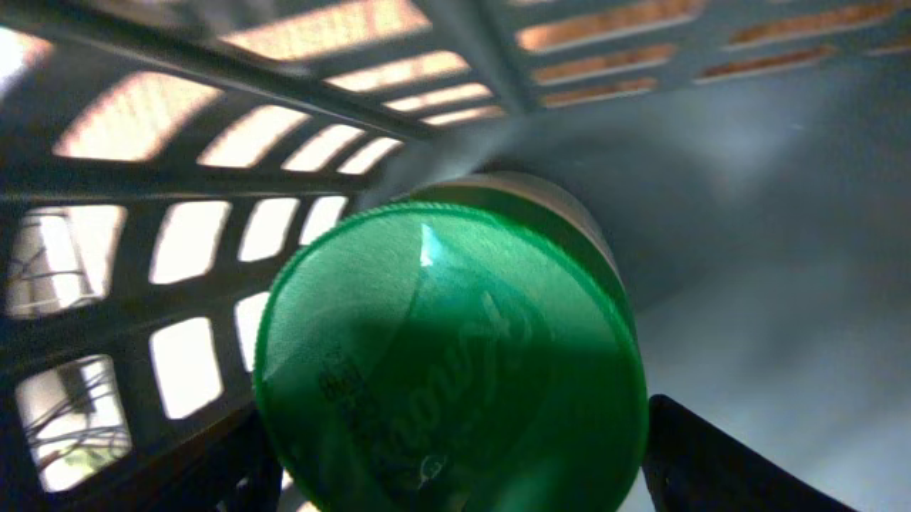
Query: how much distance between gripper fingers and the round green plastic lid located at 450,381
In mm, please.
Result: 23 millimeters
